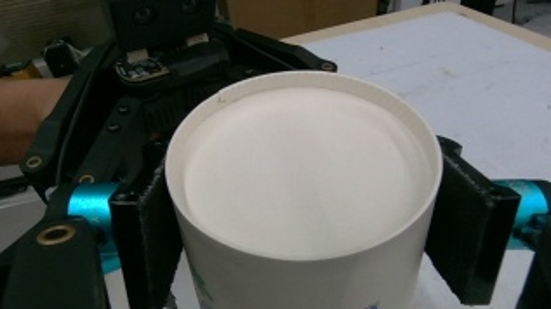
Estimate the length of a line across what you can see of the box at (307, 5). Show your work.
Physical size ≈ 72.0 cm
Opposite edges: (228, 5), (376, 5)
Size in pixels = 376 − 228 = 148 px
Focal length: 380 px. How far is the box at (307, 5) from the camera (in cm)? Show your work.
Distance from the camera = focal length × physical size ÷ size in pixels = 380 × 72.0 ÷ 148 = 184.9 cm
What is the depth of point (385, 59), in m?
0.469
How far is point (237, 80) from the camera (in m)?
0.164
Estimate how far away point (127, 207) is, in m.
0.073
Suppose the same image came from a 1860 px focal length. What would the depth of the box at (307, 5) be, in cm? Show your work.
Distance from the camera = focal length × physical size ÷ size in pixels = 1860 × 72.0 ÷ 148 = 904.9 cm
